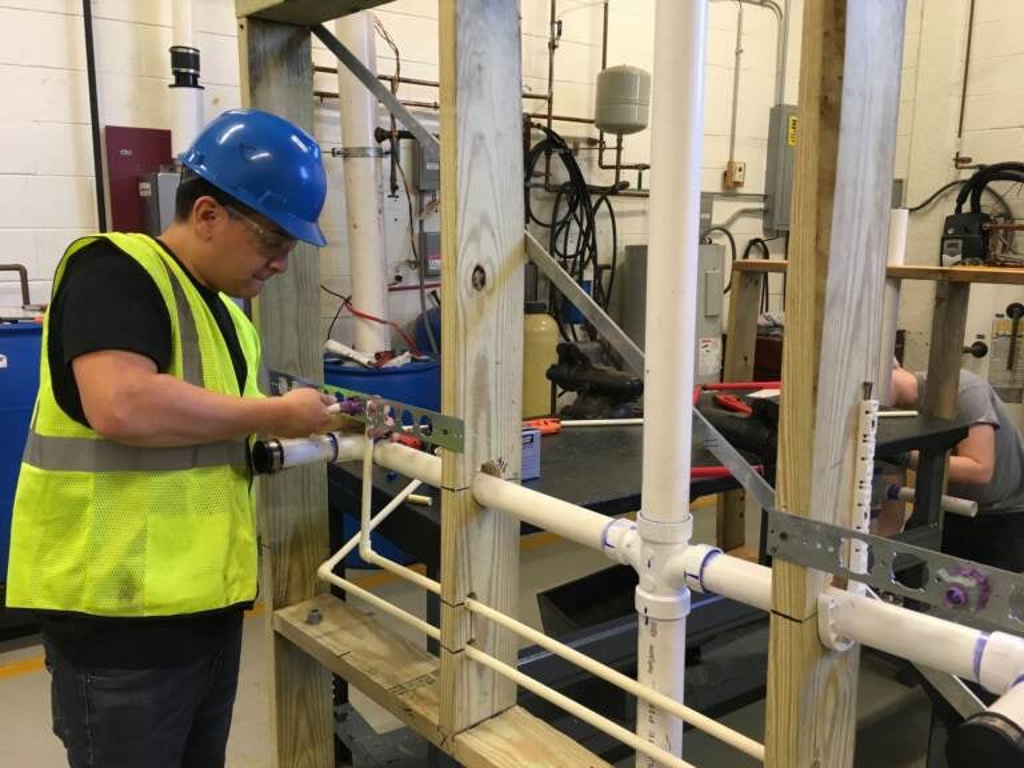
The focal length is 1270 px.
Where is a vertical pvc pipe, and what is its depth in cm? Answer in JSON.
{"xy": [364, 186], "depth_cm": 420.3}
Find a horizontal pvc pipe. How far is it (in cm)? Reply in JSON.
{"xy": [623, 680], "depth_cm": 226.3}
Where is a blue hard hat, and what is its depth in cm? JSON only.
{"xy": [264, 168], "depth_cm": 248.1}
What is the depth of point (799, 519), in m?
2.101
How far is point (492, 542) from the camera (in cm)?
247.3
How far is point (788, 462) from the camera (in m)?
2.100
